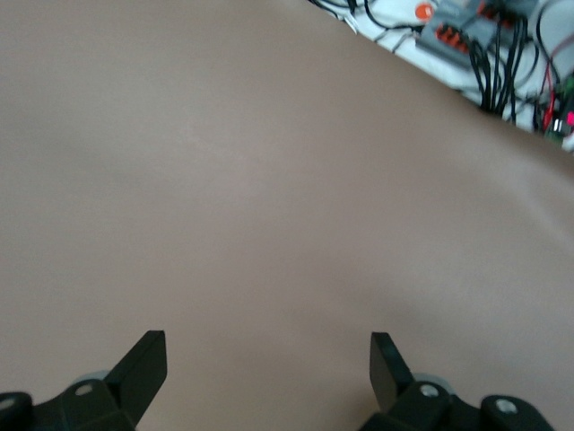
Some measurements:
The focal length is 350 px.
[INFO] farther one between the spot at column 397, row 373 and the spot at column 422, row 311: the spot at column 422, row 311
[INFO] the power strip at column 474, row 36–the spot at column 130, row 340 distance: 69.7 cm
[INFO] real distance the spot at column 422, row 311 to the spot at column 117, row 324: 47.1 cm
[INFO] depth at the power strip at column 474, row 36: 51.5 cm
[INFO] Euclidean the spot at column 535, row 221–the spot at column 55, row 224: 74.0 cm
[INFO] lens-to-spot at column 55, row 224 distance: 53.1 cm
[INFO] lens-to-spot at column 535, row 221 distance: 53.0 cm
